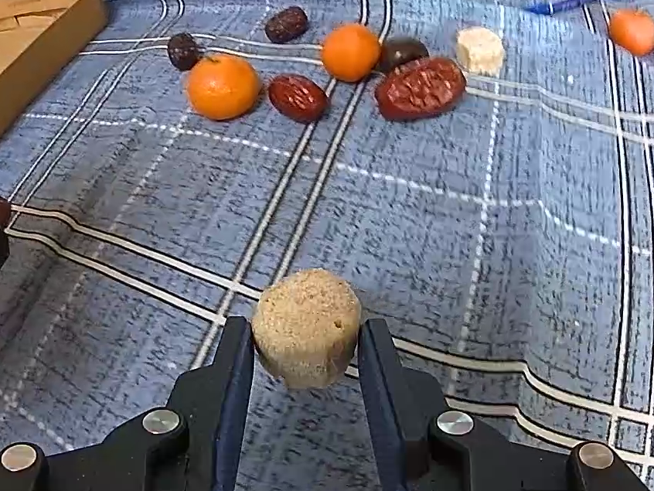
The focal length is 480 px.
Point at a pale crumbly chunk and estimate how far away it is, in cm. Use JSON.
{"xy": [306, 328], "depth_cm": 11.0}
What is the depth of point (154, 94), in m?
0.263
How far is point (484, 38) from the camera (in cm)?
23.4
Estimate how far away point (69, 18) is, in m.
0.299
